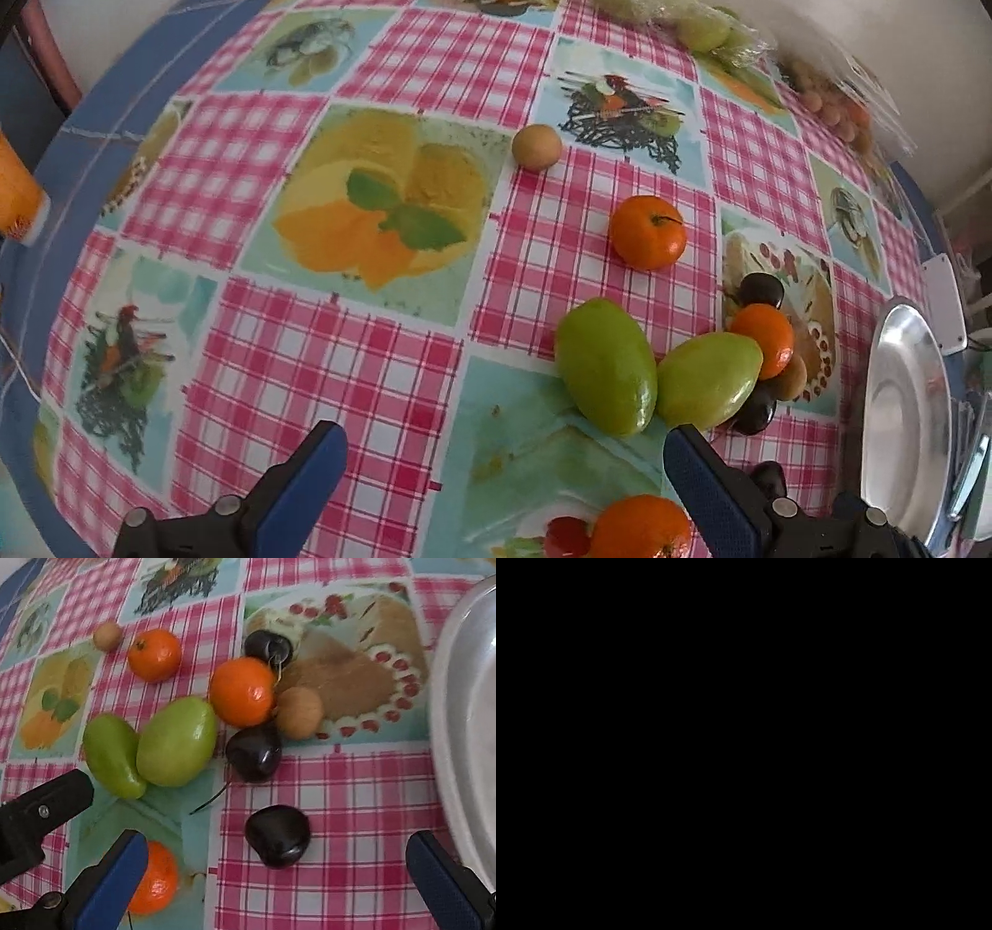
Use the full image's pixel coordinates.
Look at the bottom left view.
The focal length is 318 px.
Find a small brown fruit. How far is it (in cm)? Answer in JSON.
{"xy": [300, 711], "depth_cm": 15.1}
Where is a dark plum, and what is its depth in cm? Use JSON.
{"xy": [277, 835], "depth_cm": 13.4}
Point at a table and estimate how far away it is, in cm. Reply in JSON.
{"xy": [328, 911], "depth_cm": 13.5}
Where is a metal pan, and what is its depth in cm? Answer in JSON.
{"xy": [447, 677], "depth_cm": 12.8}
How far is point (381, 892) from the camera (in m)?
0.132
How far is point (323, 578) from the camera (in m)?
0.205
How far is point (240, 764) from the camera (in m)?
0.156
